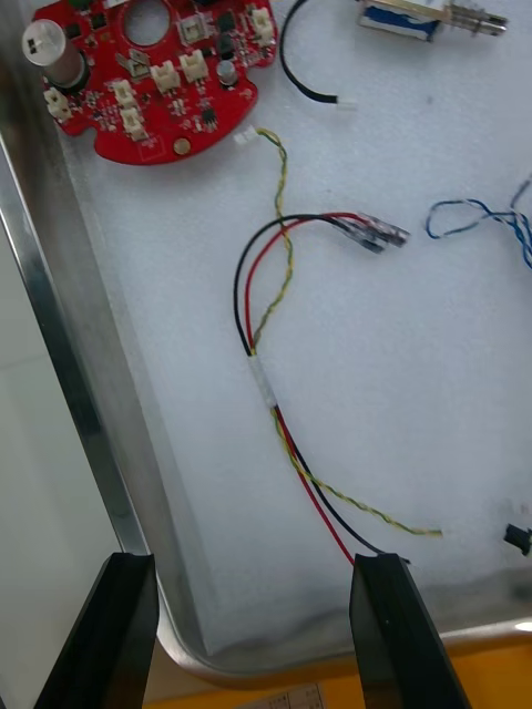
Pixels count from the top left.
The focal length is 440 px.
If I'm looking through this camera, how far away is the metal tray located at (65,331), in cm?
16.9
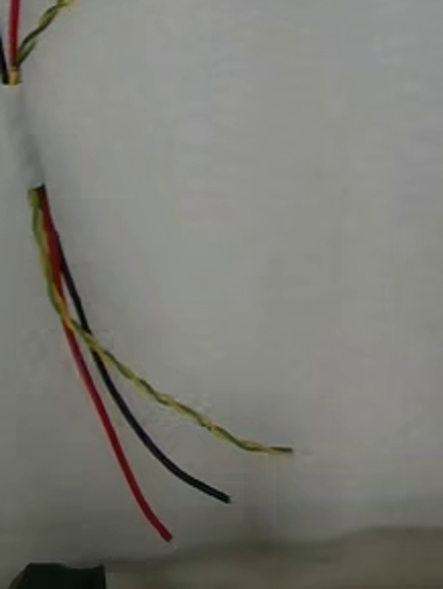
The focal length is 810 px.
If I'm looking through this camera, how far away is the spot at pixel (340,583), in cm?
22.2
